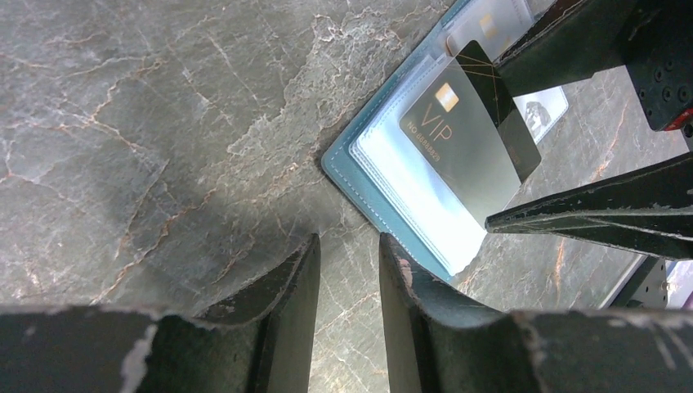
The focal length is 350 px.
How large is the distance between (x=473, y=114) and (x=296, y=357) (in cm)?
13.9

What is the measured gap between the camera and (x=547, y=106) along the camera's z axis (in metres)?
0.217

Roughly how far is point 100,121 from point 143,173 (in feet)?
0.064

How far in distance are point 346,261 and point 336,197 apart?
30mm

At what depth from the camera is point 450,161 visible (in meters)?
0.171

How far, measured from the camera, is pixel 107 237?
0.113 meters

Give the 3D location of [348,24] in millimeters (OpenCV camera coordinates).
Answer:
(-2, -75, 152)

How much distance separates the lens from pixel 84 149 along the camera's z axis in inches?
4.22

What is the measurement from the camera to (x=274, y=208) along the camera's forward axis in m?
0.142

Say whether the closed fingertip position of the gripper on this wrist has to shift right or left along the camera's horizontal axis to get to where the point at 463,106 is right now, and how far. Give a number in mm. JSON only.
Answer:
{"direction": "right", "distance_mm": 55}

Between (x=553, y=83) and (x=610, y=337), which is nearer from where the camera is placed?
(x=610, y=337)

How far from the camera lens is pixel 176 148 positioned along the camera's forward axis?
4.76 inches

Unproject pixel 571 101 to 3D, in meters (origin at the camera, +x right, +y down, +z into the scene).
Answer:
(0.161, -0.070, 0.257)

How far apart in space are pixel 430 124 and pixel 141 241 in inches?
4.91

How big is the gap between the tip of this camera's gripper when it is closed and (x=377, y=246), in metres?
0.027

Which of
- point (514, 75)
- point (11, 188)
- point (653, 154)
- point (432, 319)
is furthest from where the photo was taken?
point (653, 154)

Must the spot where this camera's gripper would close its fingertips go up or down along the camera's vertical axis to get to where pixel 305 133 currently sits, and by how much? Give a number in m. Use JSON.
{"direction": "up", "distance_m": 0.045}

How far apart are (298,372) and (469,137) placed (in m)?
0.133

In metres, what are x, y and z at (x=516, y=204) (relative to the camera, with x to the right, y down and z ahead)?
(0.108, 0.004, 0.231)

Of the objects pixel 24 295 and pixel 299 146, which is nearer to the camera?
pixel 24 295

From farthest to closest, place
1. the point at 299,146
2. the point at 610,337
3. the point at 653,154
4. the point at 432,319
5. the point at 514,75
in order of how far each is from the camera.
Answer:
the point at 653,154 > the point at 514,75 > the point at 299,146 > the point at 432,319 > the point at 610,337

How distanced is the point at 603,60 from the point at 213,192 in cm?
18.1

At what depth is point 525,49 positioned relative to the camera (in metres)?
0.157

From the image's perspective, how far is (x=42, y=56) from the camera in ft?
0.329

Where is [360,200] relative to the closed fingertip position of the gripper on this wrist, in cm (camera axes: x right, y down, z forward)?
(0.6, -1.7, 0.9)

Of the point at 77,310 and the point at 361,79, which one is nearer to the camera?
the point at 77,310

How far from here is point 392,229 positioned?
167 millimetres
